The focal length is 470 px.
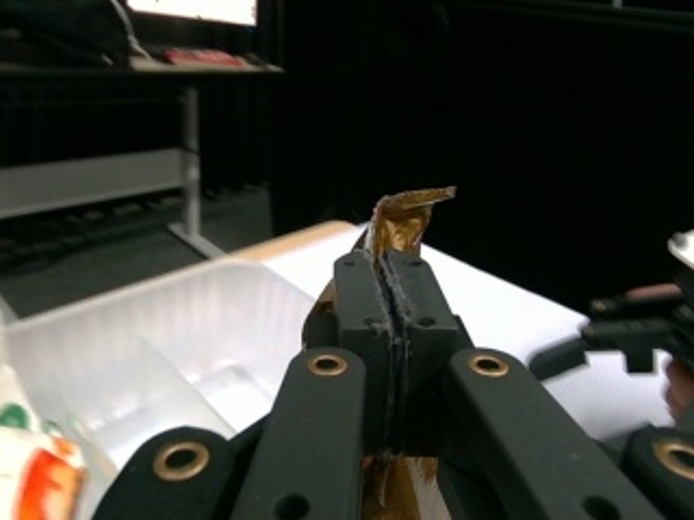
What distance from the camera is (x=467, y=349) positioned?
0.253 ft

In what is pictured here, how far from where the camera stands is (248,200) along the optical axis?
2.373 metres

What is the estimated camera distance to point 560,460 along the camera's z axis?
0.175 feet

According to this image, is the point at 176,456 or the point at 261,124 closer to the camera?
the point at 176,456

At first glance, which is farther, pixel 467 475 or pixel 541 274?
pixel 541 274

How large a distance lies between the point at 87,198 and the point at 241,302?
1475 mm

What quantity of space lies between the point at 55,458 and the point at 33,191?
1.515 m

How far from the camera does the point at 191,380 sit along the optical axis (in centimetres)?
34.7

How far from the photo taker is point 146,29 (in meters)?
1.474

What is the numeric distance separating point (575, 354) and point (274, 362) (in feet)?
0.689

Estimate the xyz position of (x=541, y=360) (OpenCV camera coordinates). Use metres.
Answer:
(0.128, 0.066, 0.312)

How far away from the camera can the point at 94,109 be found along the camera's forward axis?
5.234ft

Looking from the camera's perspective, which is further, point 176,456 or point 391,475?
point 391,475

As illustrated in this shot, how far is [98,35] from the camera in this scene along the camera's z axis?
0.996 m

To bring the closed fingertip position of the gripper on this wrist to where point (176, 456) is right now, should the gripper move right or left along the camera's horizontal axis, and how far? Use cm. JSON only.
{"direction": "left", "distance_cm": 2.8}

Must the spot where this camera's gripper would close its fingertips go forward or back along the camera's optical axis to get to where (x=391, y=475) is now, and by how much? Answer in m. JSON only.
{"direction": "back", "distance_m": 0.020}

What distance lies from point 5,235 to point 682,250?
2013 mm

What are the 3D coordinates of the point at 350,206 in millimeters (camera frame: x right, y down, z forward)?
(11, -188, 1667)

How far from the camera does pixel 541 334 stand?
19.20 inches

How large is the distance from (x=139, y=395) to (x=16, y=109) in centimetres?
154.5

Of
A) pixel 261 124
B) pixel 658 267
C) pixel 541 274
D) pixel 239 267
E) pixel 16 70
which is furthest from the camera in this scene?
pixel 261 124

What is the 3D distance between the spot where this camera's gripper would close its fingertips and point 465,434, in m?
0.050

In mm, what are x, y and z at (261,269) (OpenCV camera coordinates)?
(-62, 7, 342)

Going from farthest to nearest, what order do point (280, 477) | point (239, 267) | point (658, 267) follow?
point (658, 267)
point (239, 267)
point (280, 477)

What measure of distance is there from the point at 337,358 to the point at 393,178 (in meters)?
1.626

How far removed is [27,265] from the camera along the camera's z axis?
5.228 ft

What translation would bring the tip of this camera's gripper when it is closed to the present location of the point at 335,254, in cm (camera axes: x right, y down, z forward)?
(-2.2, -1.4, 46.8)
